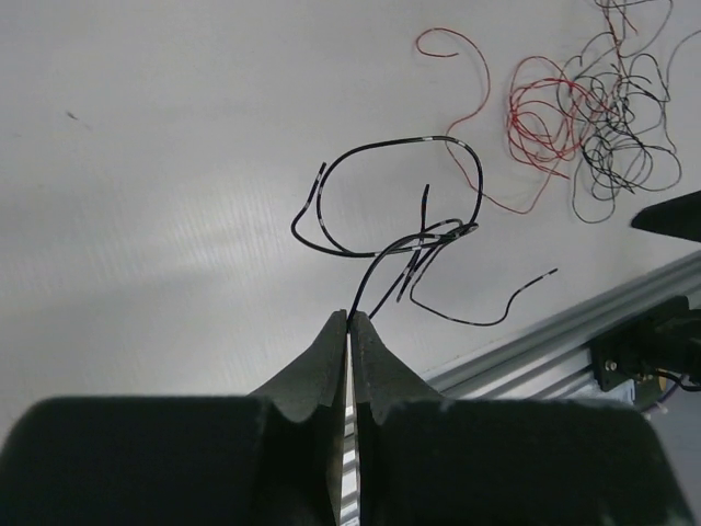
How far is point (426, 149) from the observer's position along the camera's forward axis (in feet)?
1.317

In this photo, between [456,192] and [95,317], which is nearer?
[95,317]

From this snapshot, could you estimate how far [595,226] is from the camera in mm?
513

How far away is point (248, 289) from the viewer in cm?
33.8

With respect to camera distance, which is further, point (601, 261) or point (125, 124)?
point (601, 261)

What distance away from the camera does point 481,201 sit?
43.4 cm

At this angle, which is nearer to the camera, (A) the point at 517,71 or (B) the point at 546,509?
(B) the point at 546,509

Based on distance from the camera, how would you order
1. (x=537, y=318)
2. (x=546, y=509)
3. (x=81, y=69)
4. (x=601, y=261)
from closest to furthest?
(x=546, y=509), (x=81, y=69), (x=537, y=318), (x=601, y=261)

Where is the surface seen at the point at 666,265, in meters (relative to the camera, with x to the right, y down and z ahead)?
(0.430, -0.006, 0.583)

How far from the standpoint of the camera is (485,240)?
1.444 feet

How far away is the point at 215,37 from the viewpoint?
0.316 m

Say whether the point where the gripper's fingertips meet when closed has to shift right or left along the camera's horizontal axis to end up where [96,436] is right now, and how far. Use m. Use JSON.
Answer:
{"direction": "left", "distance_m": 0.017}

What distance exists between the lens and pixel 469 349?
440 millimetres

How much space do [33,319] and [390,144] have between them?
0.302 metres

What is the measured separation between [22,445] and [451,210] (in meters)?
0.412

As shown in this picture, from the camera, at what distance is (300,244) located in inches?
13.95

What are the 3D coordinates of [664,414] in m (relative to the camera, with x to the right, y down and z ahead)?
(0.438, 0.204, 0.597)

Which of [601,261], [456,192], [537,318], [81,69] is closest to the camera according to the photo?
[81,69]

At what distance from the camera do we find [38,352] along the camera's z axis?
0.920ft

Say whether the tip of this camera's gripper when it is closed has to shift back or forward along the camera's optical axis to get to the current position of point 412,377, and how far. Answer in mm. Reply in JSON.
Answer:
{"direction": "back", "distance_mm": 62}

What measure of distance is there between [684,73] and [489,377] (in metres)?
0.497

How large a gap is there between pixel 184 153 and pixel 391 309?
216 millimetres

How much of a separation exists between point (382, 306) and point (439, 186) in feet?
0.416

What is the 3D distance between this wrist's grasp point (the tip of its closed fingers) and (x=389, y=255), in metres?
0.247

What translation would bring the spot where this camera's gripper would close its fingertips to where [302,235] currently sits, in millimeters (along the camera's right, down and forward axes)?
(-39, -46, 205)

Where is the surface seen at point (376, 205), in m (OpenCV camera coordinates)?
(0.021, -0.057, 0.383)

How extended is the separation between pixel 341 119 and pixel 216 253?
0.500ft
